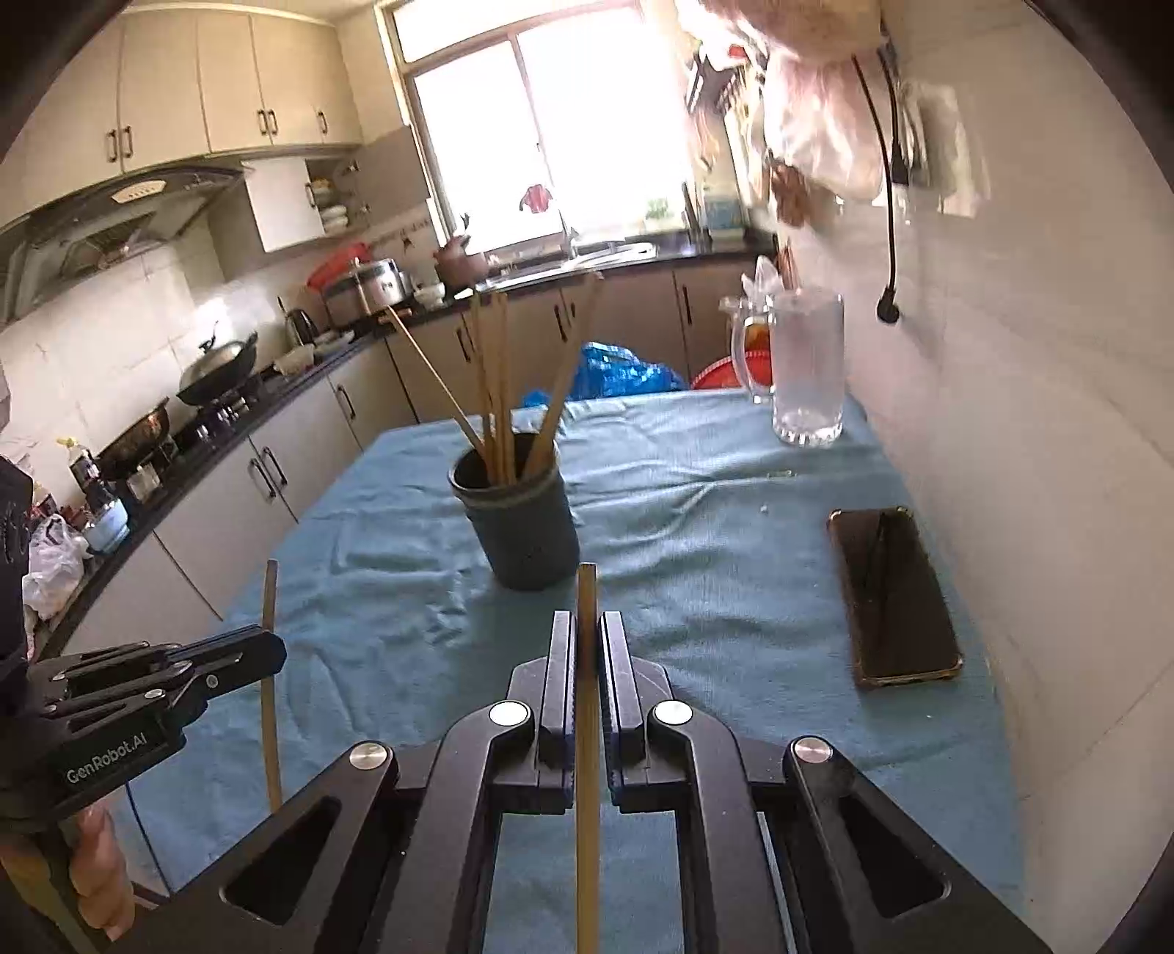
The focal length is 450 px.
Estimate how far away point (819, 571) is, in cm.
30.0
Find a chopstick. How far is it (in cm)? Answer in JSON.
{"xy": [544, 445], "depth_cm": 31.8}
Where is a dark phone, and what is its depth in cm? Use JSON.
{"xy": [899, 617], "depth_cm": 23.9}
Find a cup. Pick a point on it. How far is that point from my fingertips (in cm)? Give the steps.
Where the fingertips would meet: pixel (581, 632), depth ~ 12.9 cm
Cup: pixel (523, 525), depth ~ 31.4 cm
Ahead = object depth - fingertip depth = 31.4 - 12.9 = 18.5 cm
Right of the fingertips ~ -3.9 cm
Down from the fingertips ~ -2.4 cm
Distance = sqrt(ahead**2 + right**2 + down**2) = sqrt(18.5**2 + (-3.9)**2 + (-2.4)**2) = 19.1 cm
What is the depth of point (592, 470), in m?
0.475
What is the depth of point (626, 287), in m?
1.306
